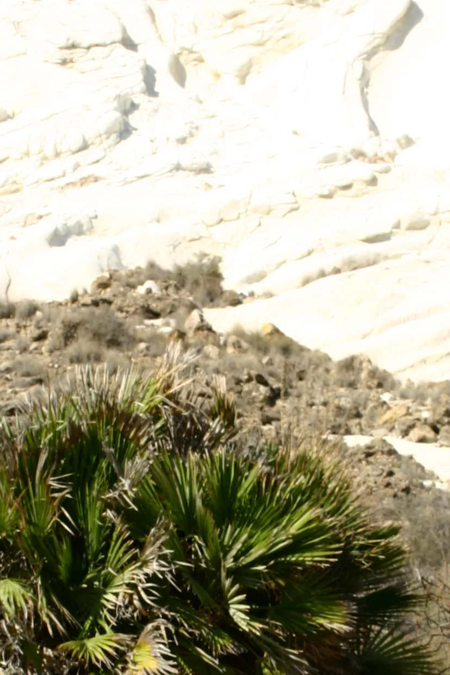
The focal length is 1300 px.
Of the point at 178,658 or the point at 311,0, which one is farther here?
the point at 311,0

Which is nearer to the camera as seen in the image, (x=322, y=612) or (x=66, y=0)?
(x=322, y=612)

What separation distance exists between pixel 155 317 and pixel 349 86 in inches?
271

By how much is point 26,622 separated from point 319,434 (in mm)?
2342

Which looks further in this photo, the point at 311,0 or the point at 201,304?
the point at 311,0

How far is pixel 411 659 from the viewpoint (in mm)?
6381

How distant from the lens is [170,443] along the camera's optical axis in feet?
19.6

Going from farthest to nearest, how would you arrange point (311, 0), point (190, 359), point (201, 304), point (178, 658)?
point (311, 0)
point (201, 304)
point (190, 359)
point (178, 658)

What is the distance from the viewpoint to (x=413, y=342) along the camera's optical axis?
18.9 metres

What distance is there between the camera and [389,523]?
23.0 ft

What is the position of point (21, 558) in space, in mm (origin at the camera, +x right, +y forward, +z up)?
(-858, 5397, -927)

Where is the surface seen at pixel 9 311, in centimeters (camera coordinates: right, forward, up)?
(-307, 1876, 34)

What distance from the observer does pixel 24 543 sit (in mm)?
5322

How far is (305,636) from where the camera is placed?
5.39 m

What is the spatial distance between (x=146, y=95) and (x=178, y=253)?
4.42m

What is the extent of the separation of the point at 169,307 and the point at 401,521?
8.92 metres

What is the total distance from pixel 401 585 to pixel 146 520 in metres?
1.53

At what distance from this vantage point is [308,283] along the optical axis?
2001 cm

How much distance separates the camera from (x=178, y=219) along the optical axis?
21232 millimetres

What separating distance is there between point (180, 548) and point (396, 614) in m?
1.49

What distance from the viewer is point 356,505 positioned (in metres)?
6.13

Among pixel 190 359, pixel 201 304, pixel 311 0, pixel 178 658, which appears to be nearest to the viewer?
pixel 178 658

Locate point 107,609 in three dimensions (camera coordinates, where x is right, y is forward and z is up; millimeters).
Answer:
(-485, 5262, -1117)
